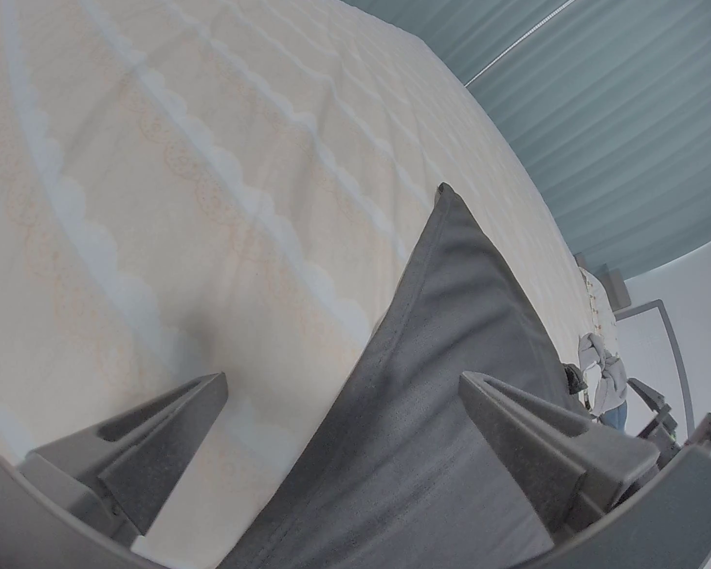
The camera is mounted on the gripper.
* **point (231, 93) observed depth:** 5 inches
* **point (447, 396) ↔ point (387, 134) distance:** 10 inches
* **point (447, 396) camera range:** 6 inches
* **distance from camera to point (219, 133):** 5 inches
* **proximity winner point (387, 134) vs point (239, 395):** point (239, 395)
